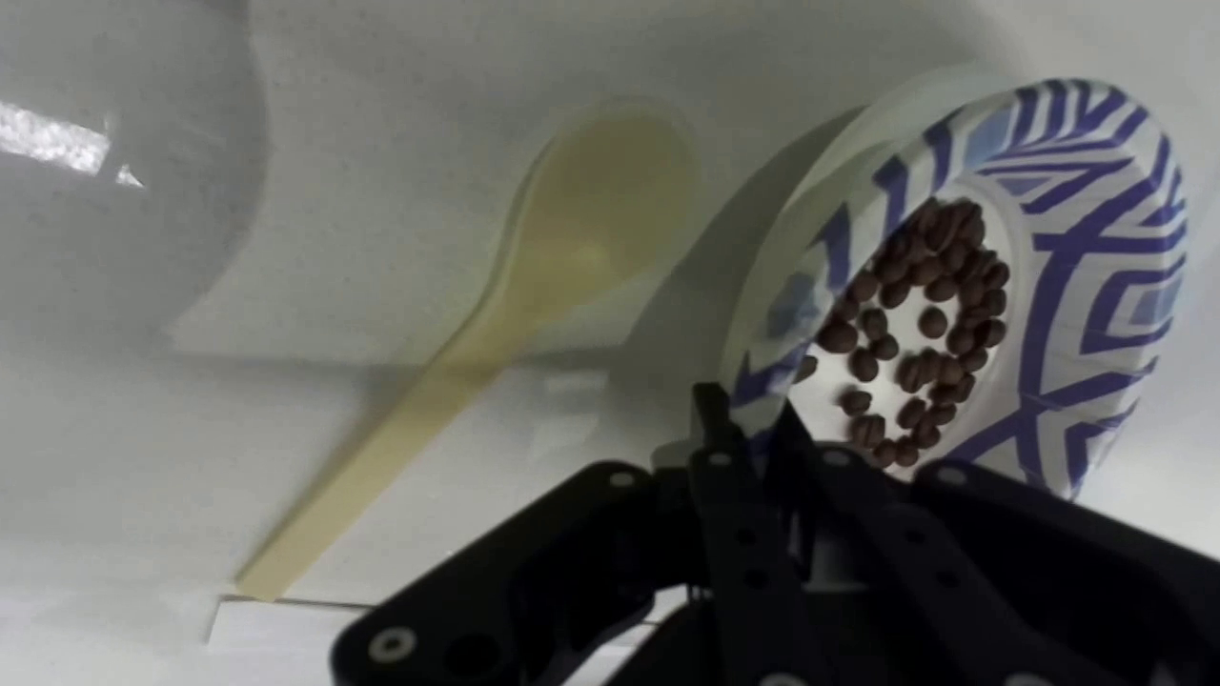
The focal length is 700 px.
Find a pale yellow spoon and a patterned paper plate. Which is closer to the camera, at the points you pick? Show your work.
Pale yellow spoon: at (607, 198), depth ≈ 16.6 cm
Patterned paper plate: at (1061, 206), depth ≈ 18.6 cm
Depths: 16.6 < 18.6
Closer to the camera: pale yellow spoon
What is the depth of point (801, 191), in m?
0.188
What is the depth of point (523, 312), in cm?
16.9
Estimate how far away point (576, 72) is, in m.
0.155
